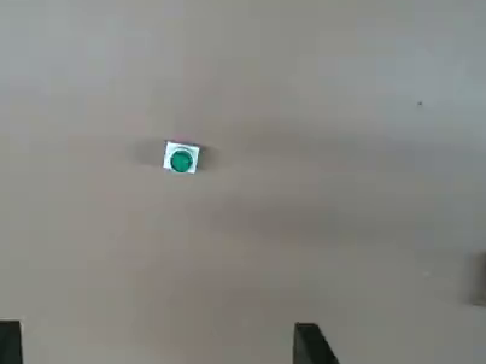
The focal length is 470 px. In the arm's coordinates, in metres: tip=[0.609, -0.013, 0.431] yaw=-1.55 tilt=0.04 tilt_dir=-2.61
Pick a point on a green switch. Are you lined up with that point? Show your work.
Green switch: at (180, 160)
Spot straight below the gripper: (176, 172)
Offset right in the image ≈ 0.005 m
Offset up in the image ≈ 0.012 m
Image right, in the arm's axes = (cos(yaw), sin(yaw)) = (cos(-1.55), sin(-1.55)) = (0.021, -1.000)
Image up, in the arm's axes = (-sin(yaw), cos(yaw)) = (1.000, 0.021)
Move = offset right × image right + offset up × image up = 0.005 × (0.021, -1.000) + 0.012 × (1.000, 0.021) = (0.012, -0.005) m
New position = tip + move = (0.609, -0.013) + (0.012, -0.005) = (0.621, -0.018) m
Distance to move = √(0.012² + (-0.005)²) = 0.013 m
Lined up (within 0.02 m)? 0.013 < 0.02, so yes
